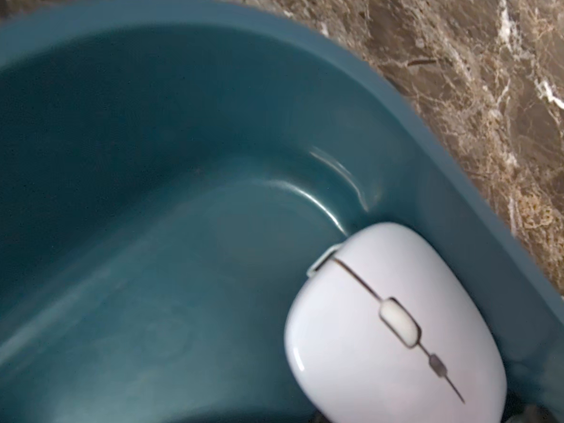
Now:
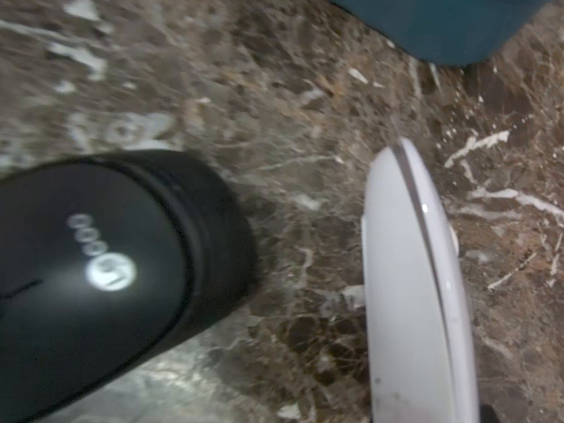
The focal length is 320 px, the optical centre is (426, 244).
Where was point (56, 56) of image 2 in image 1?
out of view
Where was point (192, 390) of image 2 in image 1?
out of view
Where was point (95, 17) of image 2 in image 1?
out of view
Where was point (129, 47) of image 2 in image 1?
out of view
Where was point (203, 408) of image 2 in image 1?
out of view
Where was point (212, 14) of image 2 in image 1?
out of view
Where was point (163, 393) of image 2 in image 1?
out of view
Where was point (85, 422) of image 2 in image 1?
out of view
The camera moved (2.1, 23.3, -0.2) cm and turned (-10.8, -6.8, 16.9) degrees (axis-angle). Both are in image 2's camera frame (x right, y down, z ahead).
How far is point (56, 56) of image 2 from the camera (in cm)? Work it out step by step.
Same point in image 1: out of view, so can't triangulate
Estimated depth ~ 10.6 cm
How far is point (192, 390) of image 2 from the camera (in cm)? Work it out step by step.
Same point in image 1: out of view, so can't triangulate
Estimated depth ~ 11.5 cm
